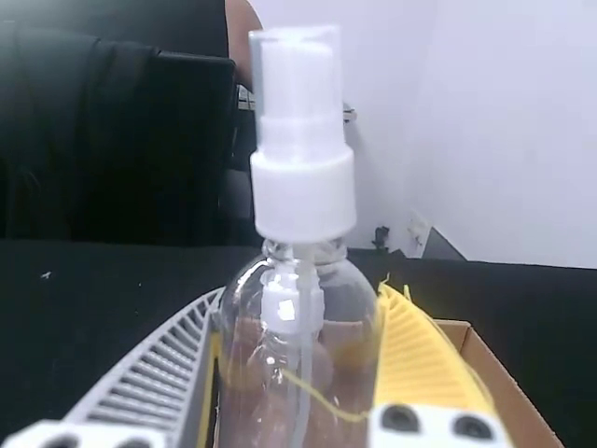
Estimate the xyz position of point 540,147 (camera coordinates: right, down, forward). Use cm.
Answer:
(51.2, -14.7, 86.4)

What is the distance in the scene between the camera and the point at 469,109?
43.58 inches

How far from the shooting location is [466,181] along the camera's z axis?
1124 mm

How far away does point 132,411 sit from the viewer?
7.9 centimetres

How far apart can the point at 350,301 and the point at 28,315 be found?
306 millimetres

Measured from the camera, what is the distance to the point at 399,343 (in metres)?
0.101

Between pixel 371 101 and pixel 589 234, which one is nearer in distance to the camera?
pixel 589 234

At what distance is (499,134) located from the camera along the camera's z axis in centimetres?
99.0

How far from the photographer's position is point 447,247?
1.237 m

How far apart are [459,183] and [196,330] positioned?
117.4 centimetres

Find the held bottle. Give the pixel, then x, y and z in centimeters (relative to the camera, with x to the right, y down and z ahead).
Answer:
(294, 374), at (0.1, 3.6, 9.8)

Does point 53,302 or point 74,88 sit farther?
point 74,88

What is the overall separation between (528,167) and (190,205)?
712 millimetres

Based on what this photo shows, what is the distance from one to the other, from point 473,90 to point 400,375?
114.8 centimetres

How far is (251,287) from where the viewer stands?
10.4 cm

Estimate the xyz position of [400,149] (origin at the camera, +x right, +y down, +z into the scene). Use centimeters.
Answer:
(39.7, -24.5, 149.6)

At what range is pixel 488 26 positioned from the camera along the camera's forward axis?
1.016 meters

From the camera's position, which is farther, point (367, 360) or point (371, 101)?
point (371, 101)
